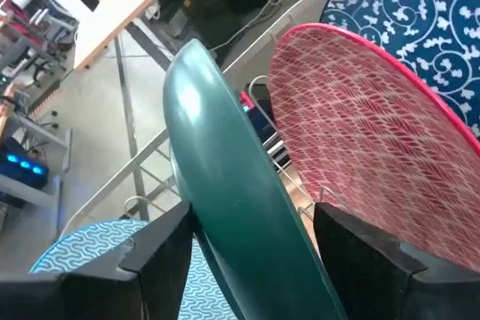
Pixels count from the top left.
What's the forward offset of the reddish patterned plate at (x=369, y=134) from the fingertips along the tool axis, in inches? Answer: Estimated 2.8 inches.
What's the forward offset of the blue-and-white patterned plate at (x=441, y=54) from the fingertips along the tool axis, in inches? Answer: Estimated 3.2 inches.
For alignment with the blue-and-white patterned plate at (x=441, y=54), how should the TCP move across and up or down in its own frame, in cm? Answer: Move 11.2 centimeters to the right and 5.8 centimeters up.
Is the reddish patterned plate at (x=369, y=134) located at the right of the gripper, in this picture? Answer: yes
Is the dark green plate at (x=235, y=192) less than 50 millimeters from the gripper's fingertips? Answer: yes
